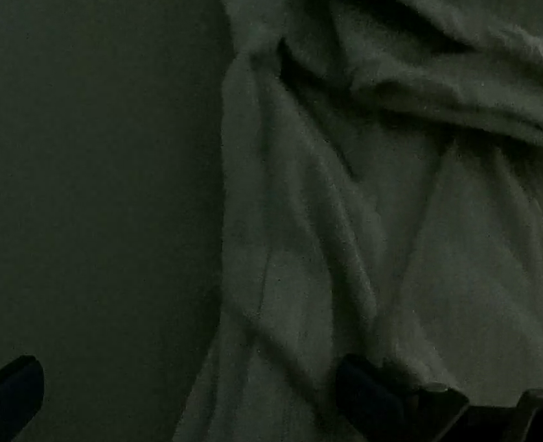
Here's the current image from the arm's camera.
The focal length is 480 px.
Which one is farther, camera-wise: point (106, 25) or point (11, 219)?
point (106, 25)
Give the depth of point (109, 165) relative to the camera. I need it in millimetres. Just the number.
241
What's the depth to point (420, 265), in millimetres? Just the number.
239
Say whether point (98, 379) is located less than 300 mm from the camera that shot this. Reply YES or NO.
YES
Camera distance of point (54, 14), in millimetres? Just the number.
283
